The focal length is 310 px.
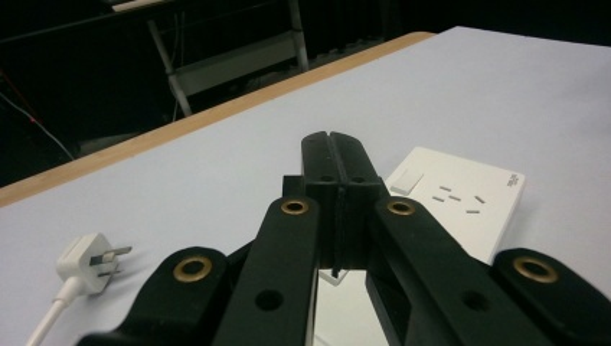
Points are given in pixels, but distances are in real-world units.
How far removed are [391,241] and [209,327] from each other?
1.57 inches

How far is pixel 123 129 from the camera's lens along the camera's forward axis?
179.0cm

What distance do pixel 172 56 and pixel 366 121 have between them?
1779mm

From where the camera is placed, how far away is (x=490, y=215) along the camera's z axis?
0.205 meters

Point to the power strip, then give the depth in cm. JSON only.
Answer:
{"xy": [461, 198], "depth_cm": 22.1}

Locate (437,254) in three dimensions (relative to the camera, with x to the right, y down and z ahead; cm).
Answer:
(2.6, 1.6, 6.2)

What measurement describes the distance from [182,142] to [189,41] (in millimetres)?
1711

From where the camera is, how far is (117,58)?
1.603 meters

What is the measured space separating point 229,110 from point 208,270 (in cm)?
46.5

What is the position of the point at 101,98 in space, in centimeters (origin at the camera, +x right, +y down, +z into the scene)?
(-109.7, -40.1, 167.0)

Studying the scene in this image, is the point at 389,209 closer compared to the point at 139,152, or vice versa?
the point at 389,209

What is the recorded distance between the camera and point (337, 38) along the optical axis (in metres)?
2.435

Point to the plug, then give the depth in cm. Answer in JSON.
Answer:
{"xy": [88, 261], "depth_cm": 22.3}

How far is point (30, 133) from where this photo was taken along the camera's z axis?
142.2 centimetres

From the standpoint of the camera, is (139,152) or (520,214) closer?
(520,214)

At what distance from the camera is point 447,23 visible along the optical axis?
1.191 m

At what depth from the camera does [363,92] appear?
17.16 inches

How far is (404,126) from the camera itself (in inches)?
13.82

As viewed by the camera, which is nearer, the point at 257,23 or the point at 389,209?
the point at 389,209
